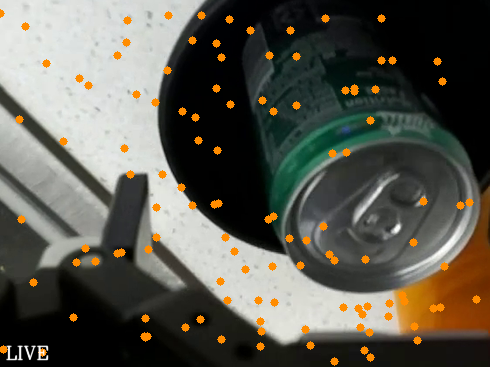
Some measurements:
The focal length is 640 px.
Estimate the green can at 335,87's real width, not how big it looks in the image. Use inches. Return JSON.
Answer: {"estimate_in": 2}
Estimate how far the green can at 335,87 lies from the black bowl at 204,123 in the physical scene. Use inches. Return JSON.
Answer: {"estimate_in": 3}
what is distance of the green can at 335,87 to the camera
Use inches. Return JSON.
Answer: {"estimate_in": 7}
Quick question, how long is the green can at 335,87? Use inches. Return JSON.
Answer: {"estimate_in": 4}
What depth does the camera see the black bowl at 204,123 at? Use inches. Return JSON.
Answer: {"estimate_in": 10}
